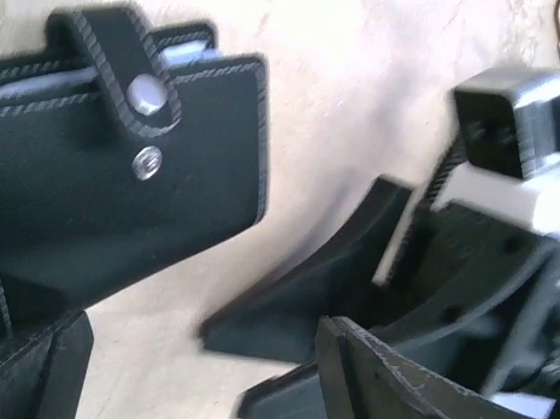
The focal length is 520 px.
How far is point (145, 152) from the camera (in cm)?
15.3
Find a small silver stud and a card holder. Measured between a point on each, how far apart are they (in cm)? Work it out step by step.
Small silver stud: at (145, 95), depth ≈ 13.1 cm
Card holder: at (88, 141), depth ≈ 13.9 cm
Gap in the image plane ≈ 1.9 cm
Depth gap = 13.9 - 13.1 = 0.8 cm
Total distance = √(gap in the image plane² + depth gap²) = √(1.9² + 0.8²) = 2.1 cm
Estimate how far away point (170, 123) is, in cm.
13.7
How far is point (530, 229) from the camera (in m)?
0.191
